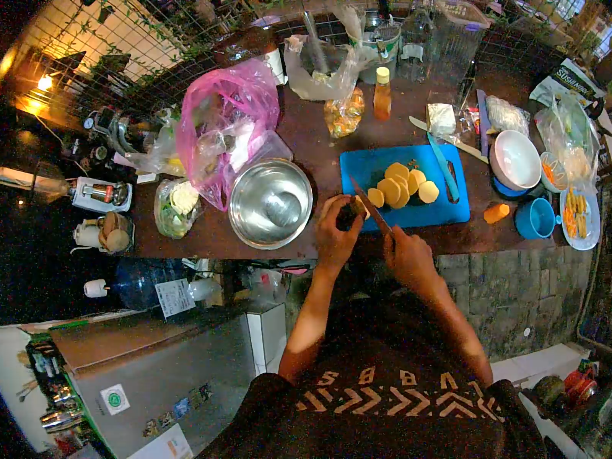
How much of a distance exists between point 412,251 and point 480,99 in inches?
18.94

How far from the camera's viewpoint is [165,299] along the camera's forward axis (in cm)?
88.3

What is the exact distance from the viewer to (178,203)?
0.598m

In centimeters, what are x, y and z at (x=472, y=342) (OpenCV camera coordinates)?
(35.0, 24.0, 36.3)

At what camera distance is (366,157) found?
0.516 meters

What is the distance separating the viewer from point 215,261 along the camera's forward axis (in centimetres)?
108.5

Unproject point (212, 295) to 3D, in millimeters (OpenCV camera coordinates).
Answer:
(-486, 333, 1116)

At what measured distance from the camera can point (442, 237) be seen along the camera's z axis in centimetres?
45.5

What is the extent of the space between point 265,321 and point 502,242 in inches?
44.84

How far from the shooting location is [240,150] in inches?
23.13

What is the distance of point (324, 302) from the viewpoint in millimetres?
434

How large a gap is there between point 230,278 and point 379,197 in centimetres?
91.2

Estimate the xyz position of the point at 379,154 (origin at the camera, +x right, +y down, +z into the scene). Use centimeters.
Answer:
(16.9, -17.7, 51.1)

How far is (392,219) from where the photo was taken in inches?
19.67

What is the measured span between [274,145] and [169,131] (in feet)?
1.169

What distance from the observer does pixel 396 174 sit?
469 millimetres
